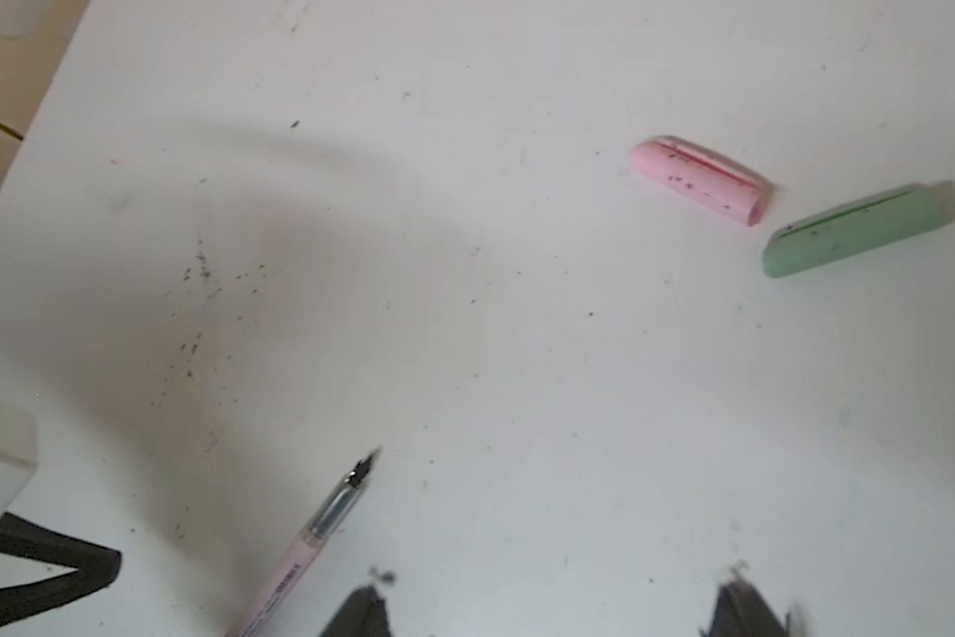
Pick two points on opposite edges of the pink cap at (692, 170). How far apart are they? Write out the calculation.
Actual size ≈ 5.5 cm
Edge pixels: (640, 145), (765, 206)
Apparent size = √((765 - 640)² + (206 - 145)²) = 139 px
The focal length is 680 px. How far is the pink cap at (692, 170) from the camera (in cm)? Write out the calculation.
Distance = focal length × actual size / apparent size = 680 × 5.5 / 139 = 26.9 cm
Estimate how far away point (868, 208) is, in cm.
23.2
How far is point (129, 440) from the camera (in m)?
0.40
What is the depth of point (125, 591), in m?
0.36
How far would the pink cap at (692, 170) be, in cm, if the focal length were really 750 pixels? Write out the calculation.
Distance = focal length × actual size / apparent size = 750 × 5.5 / 139 = 29.7 cm
